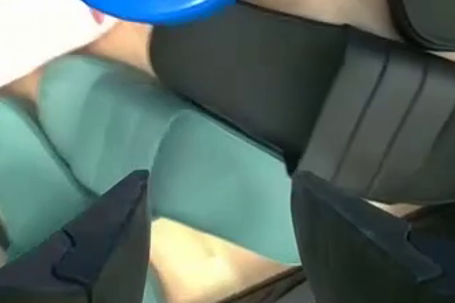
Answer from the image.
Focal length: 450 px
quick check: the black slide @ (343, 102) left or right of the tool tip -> Right
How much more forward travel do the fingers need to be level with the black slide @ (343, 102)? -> ~16.1 cm
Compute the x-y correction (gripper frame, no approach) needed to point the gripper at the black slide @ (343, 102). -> Right 8.3 cm and down 3.4 cm
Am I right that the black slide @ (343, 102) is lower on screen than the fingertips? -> No
